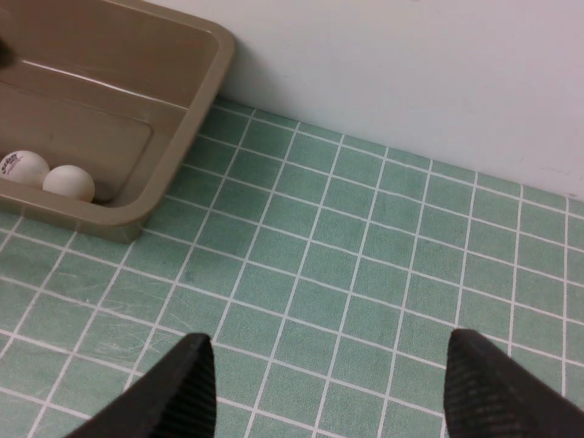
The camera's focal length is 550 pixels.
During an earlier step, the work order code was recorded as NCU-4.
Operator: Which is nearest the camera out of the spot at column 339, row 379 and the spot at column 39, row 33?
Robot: the spot at column 339, row 379
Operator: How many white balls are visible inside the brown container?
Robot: Two white balls.
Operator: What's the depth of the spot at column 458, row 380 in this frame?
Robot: 4.2 inches
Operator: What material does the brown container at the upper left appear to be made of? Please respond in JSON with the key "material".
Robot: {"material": "plastic"}
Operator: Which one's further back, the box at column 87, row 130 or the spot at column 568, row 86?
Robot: the box at column 87, row 130
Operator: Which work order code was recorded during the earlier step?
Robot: The recorded work order code was NCU-4.
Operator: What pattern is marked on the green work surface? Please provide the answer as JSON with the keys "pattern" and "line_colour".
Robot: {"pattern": "grid", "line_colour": "white"}
